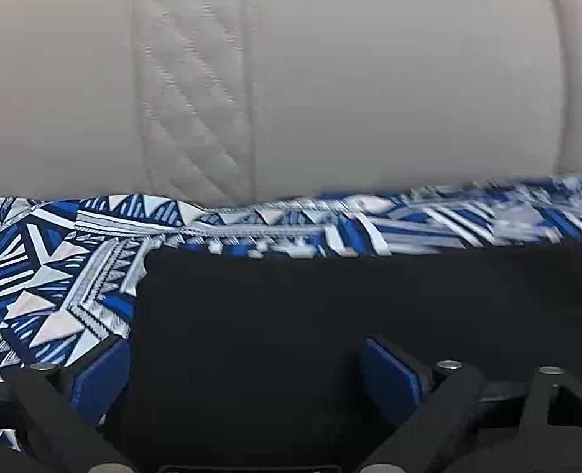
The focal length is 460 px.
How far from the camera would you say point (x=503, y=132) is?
Looks like 36.2 centimeters.
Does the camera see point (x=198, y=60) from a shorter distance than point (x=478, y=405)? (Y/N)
N
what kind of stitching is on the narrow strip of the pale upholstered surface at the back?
it has a quilted diamond pattern.
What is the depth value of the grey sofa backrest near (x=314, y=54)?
Somewhere near 32.3 centimeters.
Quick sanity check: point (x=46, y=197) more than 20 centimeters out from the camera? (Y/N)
Y
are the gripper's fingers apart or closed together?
apart
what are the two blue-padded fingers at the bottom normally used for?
gripping and picking things up
